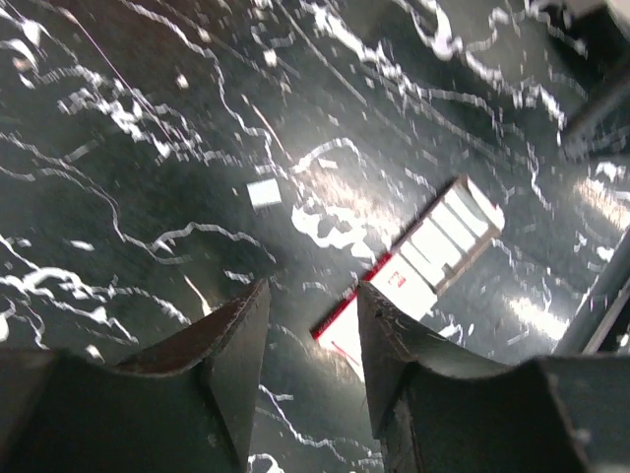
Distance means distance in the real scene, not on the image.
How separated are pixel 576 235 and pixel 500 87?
110mm

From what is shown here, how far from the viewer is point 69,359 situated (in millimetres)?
37

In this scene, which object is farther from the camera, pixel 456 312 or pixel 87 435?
pixel 456 312

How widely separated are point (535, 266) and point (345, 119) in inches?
6.19

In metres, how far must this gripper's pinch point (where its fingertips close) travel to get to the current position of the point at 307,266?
0.077

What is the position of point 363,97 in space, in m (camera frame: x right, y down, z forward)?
(0.027, -0.082, 0.219)

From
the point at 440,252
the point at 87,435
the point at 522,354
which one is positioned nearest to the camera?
the point at 87,435

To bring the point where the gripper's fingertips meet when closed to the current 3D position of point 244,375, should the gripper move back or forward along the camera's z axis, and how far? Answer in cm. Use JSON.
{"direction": "back", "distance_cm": 4.3}

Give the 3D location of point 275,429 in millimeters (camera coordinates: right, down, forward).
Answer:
(-25, 116, 234)

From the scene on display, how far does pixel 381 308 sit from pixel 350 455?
179mm

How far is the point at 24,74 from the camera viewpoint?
0.624 feet

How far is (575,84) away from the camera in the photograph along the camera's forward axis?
0.240 m

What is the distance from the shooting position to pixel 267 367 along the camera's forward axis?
229mm

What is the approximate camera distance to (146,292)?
212 millimetres

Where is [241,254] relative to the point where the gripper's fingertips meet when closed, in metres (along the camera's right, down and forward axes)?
(-0.041, -0.011, 0.069)

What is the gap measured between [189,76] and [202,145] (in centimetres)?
3.6

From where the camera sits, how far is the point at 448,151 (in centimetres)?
23.1

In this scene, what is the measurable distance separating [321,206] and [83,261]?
133 millimetres

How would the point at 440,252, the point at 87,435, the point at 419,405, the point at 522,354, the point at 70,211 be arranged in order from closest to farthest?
the point at 87,435, the point at 419,405, the point at 70,211, the point at 440,252, the point at 522,354

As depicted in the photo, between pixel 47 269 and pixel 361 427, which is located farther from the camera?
pixel 361 427

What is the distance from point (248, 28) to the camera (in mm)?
205

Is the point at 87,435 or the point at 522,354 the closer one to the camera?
the point at 87,435

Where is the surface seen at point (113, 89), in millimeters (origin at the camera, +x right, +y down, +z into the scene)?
(-105, -78, 197)

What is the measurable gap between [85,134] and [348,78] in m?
0.145

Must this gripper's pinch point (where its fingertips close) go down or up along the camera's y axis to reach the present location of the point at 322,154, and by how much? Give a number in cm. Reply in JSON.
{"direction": "up", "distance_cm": 6.8}

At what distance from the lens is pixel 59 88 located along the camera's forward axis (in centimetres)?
19.3

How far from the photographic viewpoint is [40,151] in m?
0.195
